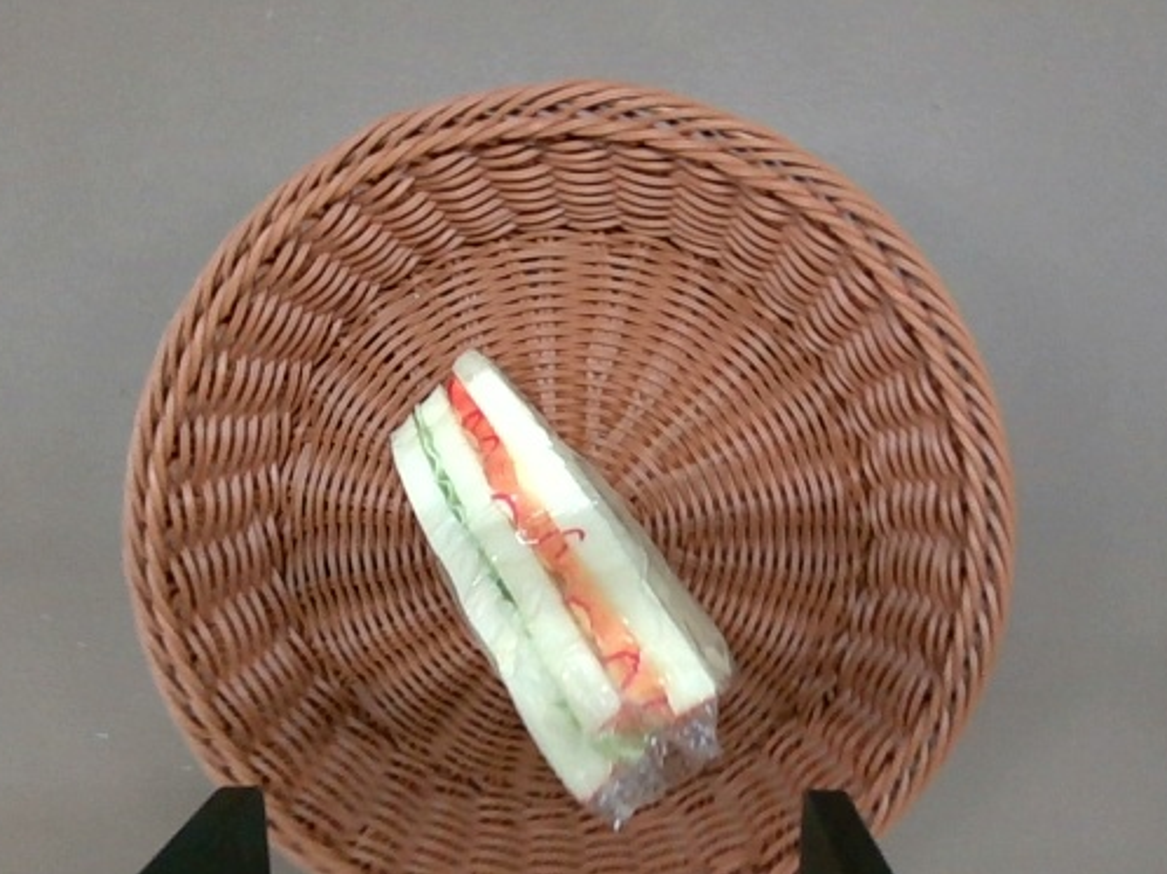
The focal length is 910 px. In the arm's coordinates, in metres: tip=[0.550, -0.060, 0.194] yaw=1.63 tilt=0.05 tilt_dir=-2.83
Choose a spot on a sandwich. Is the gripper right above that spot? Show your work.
Sandwich: at (554, 570)
Where the gripper would land: (564, 678)
Gap right in the picture ≈ -0.004 m
Gap up in the picture ≈ 0.025 m
Picture right, in the arm's axes = (cos(yaw), sin(yaw)) = (cos(1.63), sin(1.63)) = (-0.059, 0.998)
Picture up, in the arm's axes = (-sin(yaw), cos(yaw)) = (-0.998, -0.059)
Move = gap right · picture right + gap up · picture up = -0.004 · (-0.059, 0.998) + 0.025 · (-0.998, -0.059) = (-0.025, -0.005) m
Goal = tip + move = (0.550, -0.060) + (-0.025, -0.005) = (0.525, -0.065) m
Distance to move = √((-0.025)² + (-0.005)²) = 0.025 m
Lined up (within 0.02 m)? 0.025 ≥ 0.02, so no
